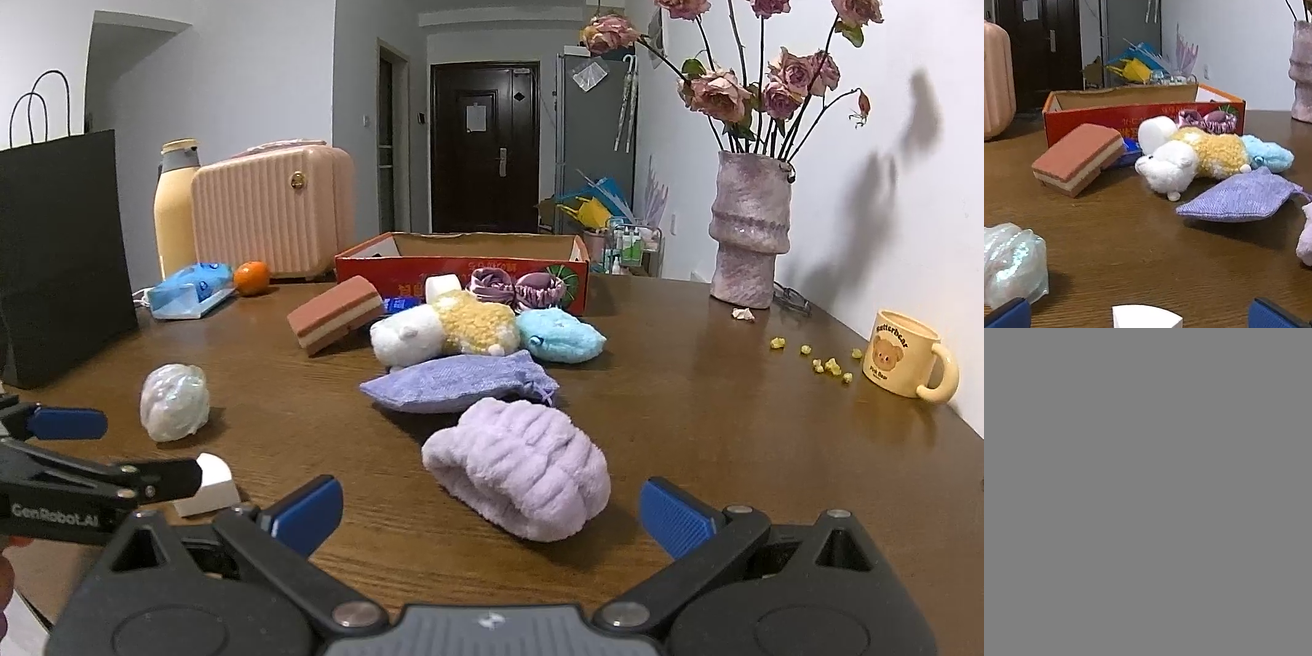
distance from camera to point (1267, 306)? I need it in mm. Spell it out.
One hundred twenty-one millimetres.
Tell me how far into the scene point (1119, 31) sits, measured from the camera. I need it in mm. Spell it out.
Three thousand fifty millimetres.
If you measured straight from the shiny wad @ (1004, 268) to point (1207, 256) with a ruler, what would you get? I need it in mm. Spell it out.
One hundred sixty-four millimetres.
What's the straight distance from point (1143, 232) over to point (1136, 198)? I need it in mm. Spell it out.
Seventy-four millimetres.
how far away is point (1143, 232) from the camera in this shot
I need it in mm. Spell it out.
Three hundred sixteen millimetres.
From the camera, how far is the shiny wad @ (1004, 268)? I need it in mm. Spell it out.
Two hundred six millimetres.
